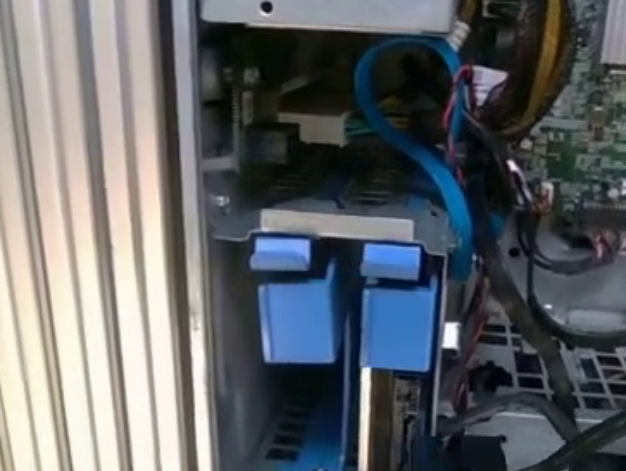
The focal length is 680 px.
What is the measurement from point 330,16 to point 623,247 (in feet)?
0.682

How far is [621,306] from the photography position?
1.091 feet

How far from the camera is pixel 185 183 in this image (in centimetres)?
18.5

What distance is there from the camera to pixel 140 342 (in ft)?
1.341

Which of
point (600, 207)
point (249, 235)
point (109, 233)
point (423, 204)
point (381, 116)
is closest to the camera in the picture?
point (249, 235)

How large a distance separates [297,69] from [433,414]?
12.2 centimetres

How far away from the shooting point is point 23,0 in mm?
361

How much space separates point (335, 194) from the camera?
221 millimetres

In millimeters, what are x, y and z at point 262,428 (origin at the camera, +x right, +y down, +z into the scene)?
(-20, 81, 288)

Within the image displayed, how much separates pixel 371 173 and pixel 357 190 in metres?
0.023

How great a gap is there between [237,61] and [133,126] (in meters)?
0.186

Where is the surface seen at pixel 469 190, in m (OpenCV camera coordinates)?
(0.056, -0.016, 0.240)

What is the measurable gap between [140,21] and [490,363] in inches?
9.37

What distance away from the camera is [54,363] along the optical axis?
0.428 metres

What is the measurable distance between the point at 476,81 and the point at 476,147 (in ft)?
0.128

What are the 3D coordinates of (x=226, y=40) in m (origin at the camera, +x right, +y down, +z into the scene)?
(-0.023, -0.054, 0.195)

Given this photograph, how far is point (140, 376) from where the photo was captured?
1.365 feet

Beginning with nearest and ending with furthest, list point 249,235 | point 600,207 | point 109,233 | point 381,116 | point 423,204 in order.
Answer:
point 249,235
point 423,204
point 381,116
point 600,207
point 109,233

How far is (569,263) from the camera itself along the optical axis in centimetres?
31.1

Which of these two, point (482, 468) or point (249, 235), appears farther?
point (249, 235)

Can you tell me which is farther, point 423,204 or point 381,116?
point 381,116

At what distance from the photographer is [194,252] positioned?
0.191m

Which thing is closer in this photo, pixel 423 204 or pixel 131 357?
pixel 423 204
